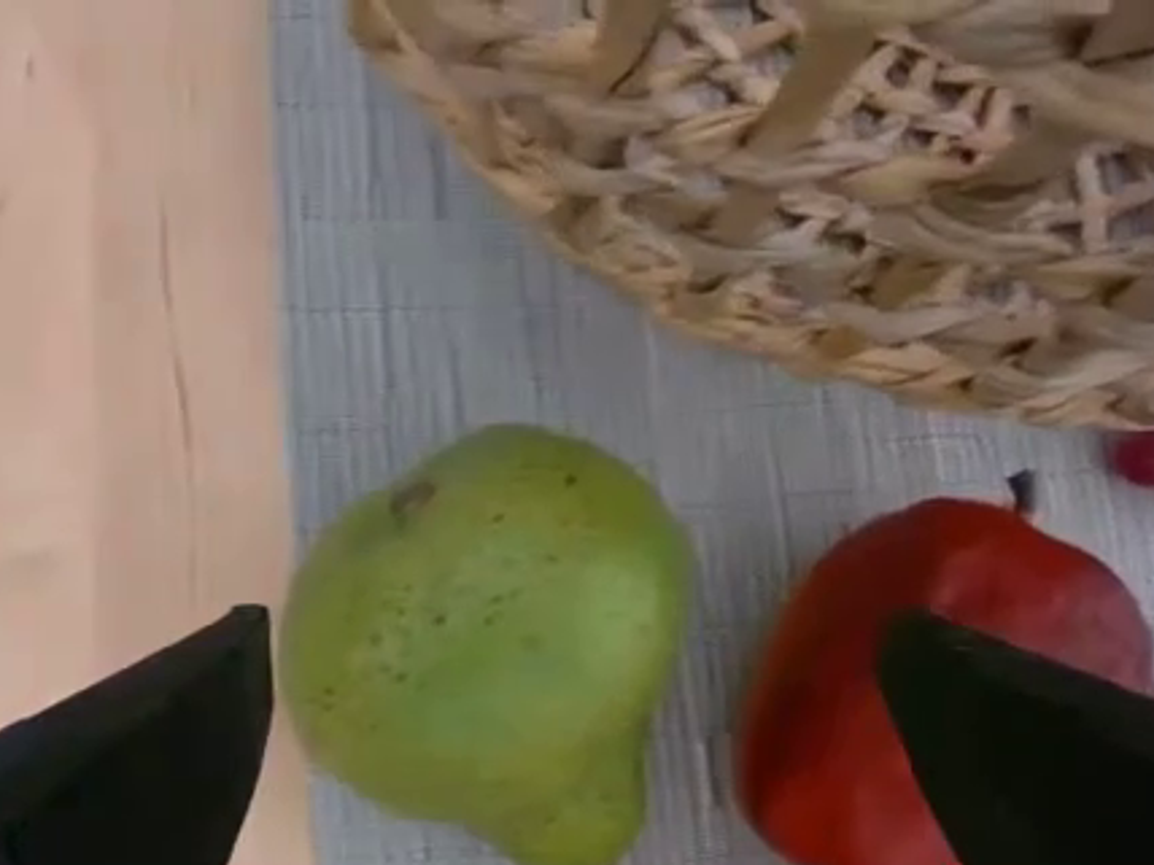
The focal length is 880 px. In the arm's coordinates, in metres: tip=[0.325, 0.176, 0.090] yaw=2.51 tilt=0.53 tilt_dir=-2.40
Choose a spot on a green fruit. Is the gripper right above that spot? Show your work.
Green fruit: pixel (489, 594)
Going straight down, the gripper lands at: (553, 637)
Error right in the image ~ -0.010 m
Error up in the image ~ 0.007 m
Image right, in the arm's axes = (cos(yaw), sin(yaw)) = (cos(2.51), sin(2.51)) = (-0.807, 0.590)
Image up, in the arm's axes = (-sin(yaw), cos(yaw)) = (-0.590, -0.807)
Move = error right * image right + error up * image up = -0.010 * (-0.807, 0.590) + 0.007 * (-0.590, -0.807) = (0.004, -0.012) m
New position = tip + move = (0.325, 0.176) + (0.004, -0.012) = (0.329, 0.164) m
Distance to move = sqrt(0.004**2 + (-0.012)**2) = 0.013 m
Lined up (within 0.02 m)? 0.013 < 0.02, so yes
